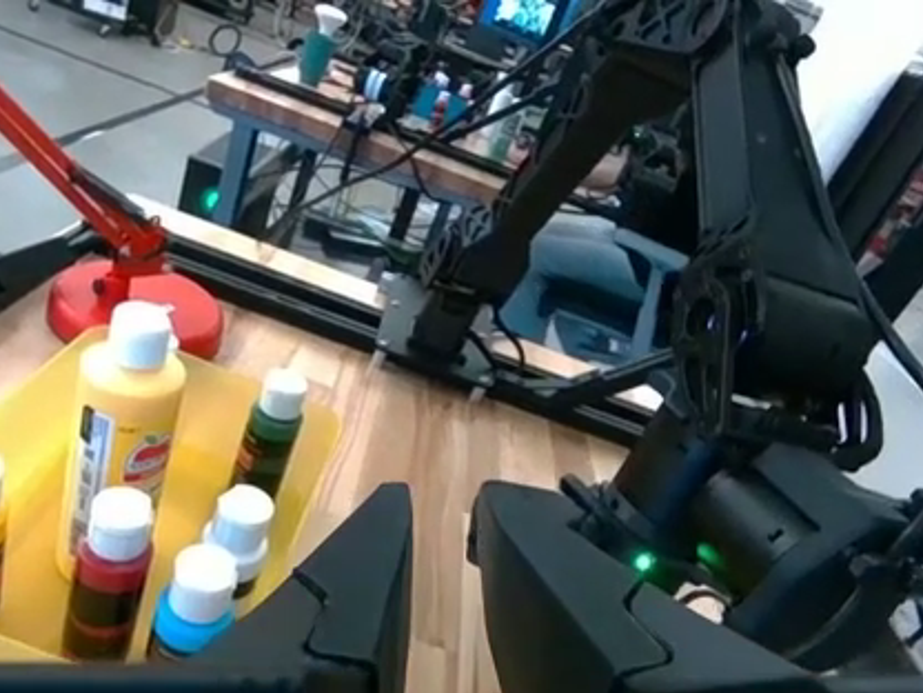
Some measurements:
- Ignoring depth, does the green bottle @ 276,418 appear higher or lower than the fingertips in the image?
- higher
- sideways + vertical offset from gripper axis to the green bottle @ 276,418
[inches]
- 3.1 inches left, 4.2 inches down
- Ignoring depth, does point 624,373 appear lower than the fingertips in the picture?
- no
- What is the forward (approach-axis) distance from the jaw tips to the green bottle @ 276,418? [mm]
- 327 millimetres
